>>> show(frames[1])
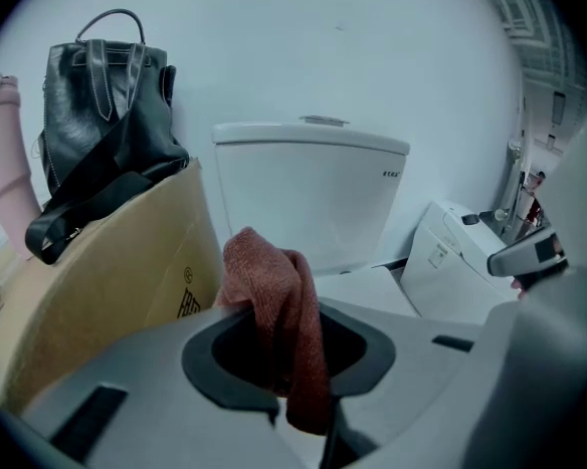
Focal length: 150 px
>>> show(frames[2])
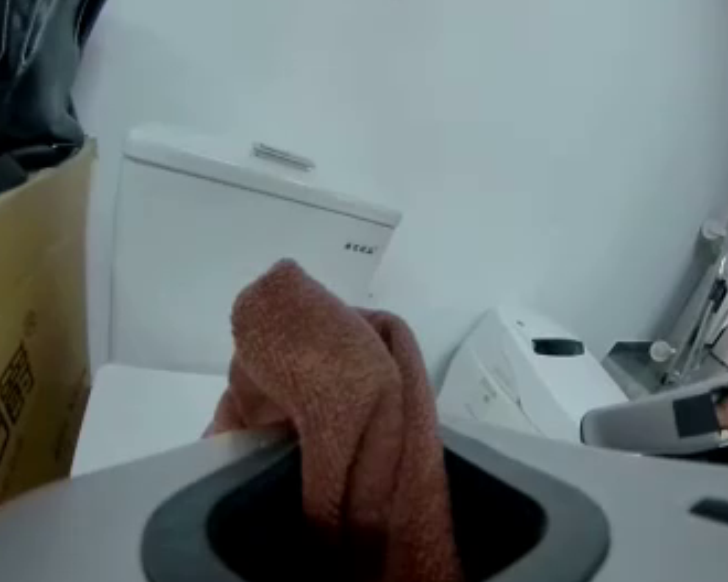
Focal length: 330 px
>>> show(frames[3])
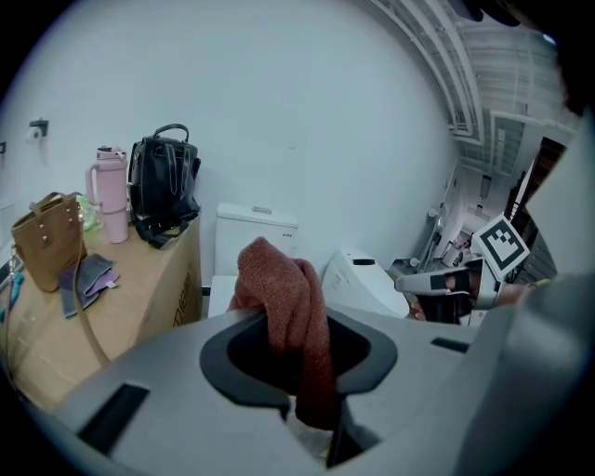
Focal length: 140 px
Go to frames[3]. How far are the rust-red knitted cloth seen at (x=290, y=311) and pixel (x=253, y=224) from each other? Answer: Approximately 51.0 centimeters.
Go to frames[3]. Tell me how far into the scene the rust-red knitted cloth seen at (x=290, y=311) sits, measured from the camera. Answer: Somewhere near 7.5 centimeters.
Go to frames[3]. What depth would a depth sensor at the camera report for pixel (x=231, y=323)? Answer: Somewhere near 6.6 centimeters.
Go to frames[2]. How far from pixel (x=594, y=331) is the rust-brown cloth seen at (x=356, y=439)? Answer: Estimated: 175.2 centimeters.
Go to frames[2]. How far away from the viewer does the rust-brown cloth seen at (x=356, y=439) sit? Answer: Maybe 7.9 centimeters.
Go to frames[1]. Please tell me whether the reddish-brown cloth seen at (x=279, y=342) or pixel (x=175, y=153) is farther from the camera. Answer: I'd go with pixel (x=175, y=153).
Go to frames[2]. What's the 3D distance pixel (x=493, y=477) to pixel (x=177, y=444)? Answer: I'd say 38.9 centimeters.
